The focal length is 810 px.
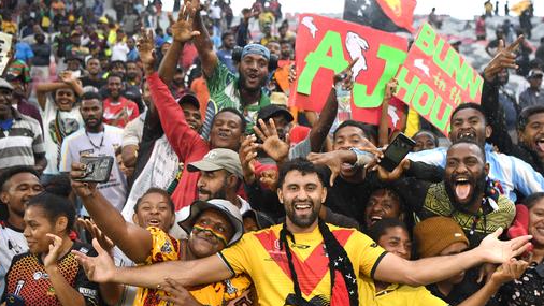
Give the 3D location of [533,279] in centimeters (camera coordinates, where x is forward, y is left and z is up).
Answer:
(425, -140, -68)

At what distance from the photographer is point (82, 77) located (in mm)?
10922

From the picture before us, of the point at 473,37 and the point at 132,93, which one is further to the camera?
the point at 473,37

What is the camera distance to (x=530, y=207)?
14.7 ft

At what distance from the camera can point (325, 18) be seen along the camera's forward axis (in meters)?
6.34

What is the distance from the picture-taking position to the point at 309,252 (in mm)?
3859

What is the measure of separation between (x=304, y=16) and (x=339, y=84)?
0.61 meters

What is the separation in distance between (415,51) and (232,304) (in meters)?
3.09

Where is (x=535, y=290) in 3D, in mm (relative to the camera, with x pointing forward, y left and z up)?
(4215, -1396, -728)

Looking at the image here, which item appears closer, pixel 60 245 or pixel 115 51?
pixel 60 245

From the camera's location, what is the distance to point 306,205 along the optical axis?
12.7 feet

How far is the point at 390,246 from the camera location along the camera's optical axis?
13.8 ft

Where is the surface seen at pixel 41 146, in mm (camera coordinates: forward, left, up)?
(6916, 1953, 54)

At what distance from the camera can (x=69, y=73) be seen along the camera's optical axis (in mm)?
7300

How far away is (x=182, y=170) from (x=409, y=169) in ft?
4.85

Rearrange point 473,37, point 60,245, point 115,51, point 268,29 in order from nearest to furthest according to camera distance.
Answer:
point 60,245
point 115,51
point 268,29
point 473,37

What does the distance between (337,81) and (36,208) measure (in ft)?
8.33

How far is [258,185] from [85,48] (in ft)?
46.6

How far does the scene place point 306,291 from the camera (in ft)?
12.3

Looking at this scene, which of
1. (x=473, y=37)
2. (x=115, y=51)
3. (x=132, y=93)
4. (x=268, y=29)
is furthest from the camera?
(x=473, y=37)

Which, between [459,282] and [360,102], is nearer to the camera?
[459,282]

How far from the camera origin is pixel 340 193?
4.85 metres

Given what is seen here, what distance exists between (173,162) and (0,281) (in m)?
1.39
